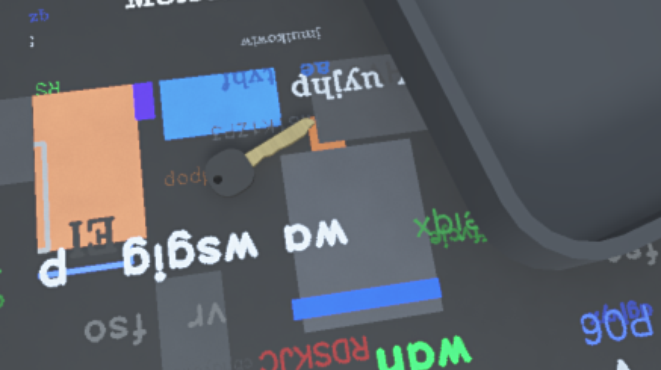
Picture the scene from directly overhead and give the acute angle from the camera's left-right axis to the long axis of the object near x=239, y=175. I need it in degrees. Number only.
34
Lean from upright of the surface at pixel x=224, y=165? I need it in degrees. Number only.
90
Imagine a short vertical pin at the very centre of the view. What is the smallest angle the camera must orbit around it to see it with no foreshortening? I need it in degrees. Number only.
77
